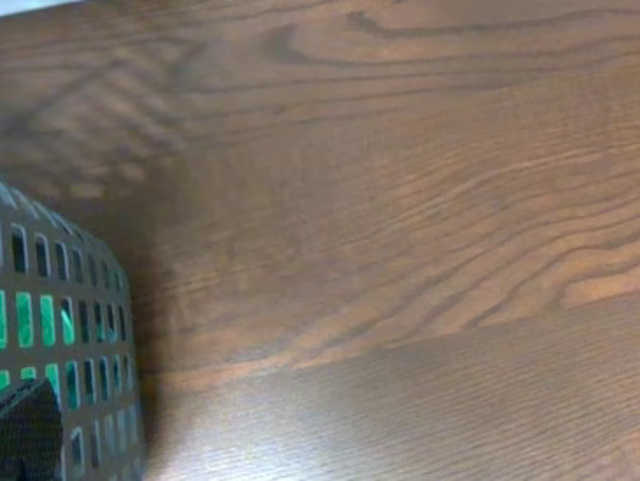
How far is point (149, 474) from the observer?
462 millimetres

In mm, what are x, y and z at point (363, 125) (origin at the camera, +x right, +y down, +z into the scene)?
(38, -98, 482)

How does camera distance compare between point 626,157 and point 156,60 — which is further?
point 156,60

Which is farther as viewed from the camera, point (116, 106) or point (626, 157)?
point (116, 106)

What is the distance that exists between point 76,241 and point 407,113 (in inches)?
10.74

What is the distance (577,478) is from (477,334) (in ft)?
0.434

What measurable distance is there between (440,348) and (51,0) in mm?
456

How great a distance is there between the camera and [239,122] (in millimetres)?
495

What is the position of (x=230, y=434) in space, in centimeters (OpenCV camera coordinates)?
(-6.8, 15.1, 45.9)

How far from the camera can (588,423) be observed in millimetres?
429

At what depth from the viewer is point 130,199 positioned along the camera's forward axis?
1.626 ft

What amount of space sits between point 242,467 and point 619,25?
0.489 meters

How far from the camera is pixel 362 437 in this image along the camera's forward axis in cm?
44.8

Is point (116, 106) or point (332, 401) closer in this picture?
point (332, 401)

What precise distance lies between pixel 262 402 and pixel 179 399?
0.214ft

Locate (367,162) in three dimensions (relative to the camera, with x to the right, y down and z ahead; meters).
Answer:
(0.041, -0.066, 0.478)

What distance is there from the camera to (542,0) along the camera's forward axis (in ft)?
1.578

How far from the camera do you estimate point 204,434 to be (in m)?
0.462

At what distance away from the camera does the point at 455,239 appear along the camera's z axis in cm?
46.0

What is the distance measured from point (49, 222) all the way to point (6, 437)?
0.286m

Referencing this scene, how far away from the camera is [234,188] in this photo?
0.487 metres
